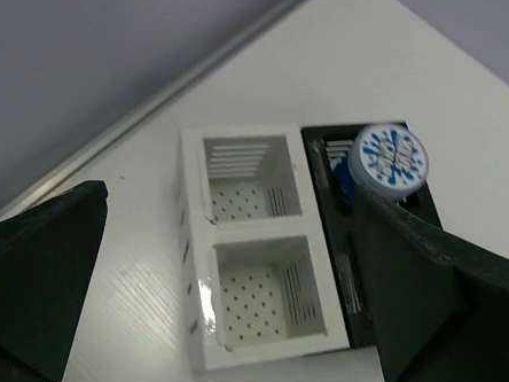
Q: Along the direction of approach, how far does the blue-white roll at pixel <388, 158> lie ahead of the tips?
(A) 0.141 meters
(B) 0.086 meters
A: (A) 0.141 meters
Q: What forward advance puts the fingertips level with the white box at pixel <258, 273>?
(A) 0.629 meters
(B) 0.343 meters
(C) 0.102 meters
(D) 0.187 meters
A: (C) 0.102 meters
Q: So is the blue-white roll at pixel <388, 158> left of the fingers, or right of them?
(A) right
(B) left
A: (A) right
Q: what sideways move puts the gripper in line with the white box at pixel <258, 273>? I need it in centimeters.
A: right: 1.9 centimeters
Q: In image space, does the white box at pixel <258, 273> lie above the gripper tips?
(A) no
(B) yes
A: (A) no
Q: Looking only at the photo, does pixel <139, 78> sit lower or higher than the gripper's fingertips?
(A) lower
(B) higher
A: (B) higher
